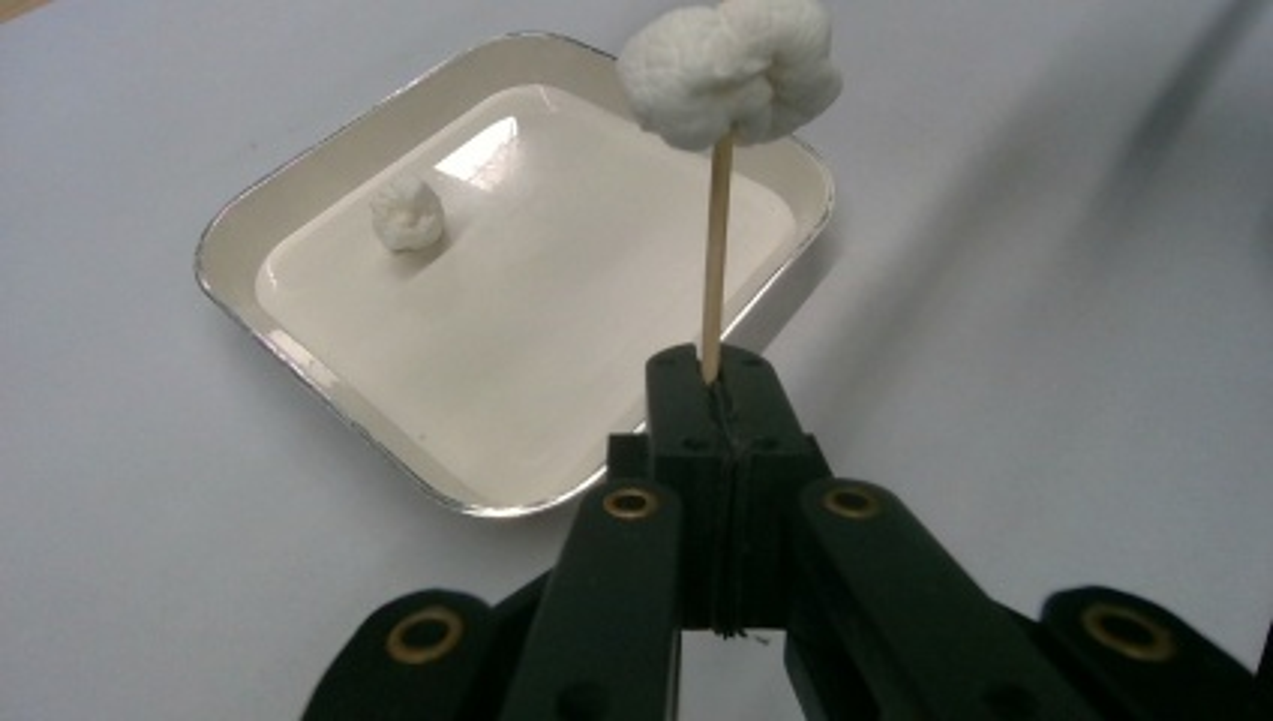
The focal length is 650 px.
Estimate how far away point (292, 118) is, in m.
0.253
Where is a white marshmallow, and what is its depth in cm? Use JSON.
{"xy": [409, 217], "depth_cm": 19.4}
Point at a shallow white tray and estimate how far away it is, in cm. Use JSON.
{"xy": [469, 343], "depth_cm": 18.8}
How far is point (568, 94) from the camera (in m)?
0.247
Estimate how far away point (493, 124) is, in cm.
24.1
